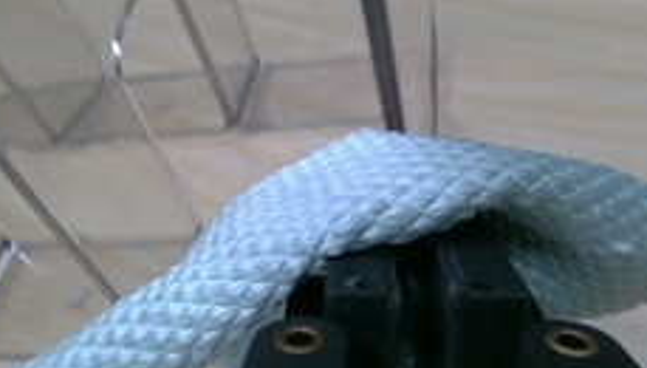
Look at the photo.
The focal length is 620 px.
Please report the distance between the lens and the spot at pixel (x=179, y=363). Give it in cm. Looks like 8.5 cm.
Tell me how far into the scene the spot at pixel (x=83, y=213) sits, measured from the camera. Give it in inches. Approximately 9.5 in.
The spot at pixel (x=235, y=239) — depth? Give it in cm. Close to 9.1 cm.
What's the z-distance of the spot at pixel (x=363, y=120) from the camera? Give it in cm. It's 24.2 cm away.
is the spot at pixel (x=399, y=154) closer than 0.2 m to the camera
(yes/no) Yes
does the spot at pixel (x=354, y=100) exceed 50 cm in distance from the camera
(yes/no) No
